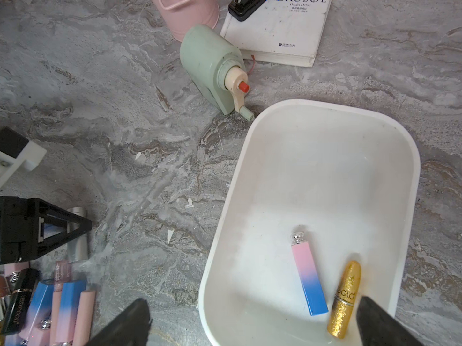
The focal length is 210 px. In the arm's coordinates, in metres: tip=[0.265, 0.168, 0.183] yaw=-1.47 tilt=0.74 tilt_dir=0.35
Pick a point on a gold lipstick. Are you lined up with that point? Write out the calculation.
Gold lipstick: pixel (345, 297)
Spot straight below the gripper: (288, 271)
Gap right in the picture ≈ 0.060 m
Gap up in the picture ≈ -0.021 m
Picture right, in the arm's axes = (cos(yaw), sin(yaw)) = (cos(-1.47), sin(-1.47)) = (0.101, -0.995)
Picture up, in the arm's axes = (-sin(yaw), cos(yaw)) = (0.995, 0.101)
Move = gap right × picture right + gap up × picture up = 0.060 × (0.101, -0.995) + (-0.021) × (0.995, 0.101) = (-0.015, -0.062) m
Target = tip + move = (0.265, 0.168) + (-0.015, -0.062) = (0.250, 0.106) m
Distance to move = √((-0.015)² + (-0.062)²) = 0.064 m
Lined up (within 0.02 m)? 0.064 ≥ 0.02, so no
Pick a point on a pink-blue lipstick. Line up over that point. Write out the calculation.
Pink-blue lipstick: pixel (310, 278)
Spot straight below the gripper: (288, 271)
Gap right in the picture ≈ 0.026 m
Gap up in the picture ≈ -0.005 m
Picture right, in the arm's axes = (cos(yaw), sin(yaw)) = (cos(-1.47), sin(-1.47)) = (0.101, -0.995)
Picture up, in the arm's axes = (-sin(yaw), cos(yaw)) = (0.995, 0.101)
Move = gap right × picture right + gap up × picture up = 0.026 × (0.101, -0.995) + (-0.005) × (0.995, 0.101) = (-0.002, -0.026) m
Target = tip + move = (0.265, 0.168) + (-0.002, -0.026) = (0.263, 0.142) m
Distance to move = √((-0.002)² + (-0.026)²) = 0.026 m
Lined up before moving (within 0.02 m)? 0.026 ≥ 0.02, so no
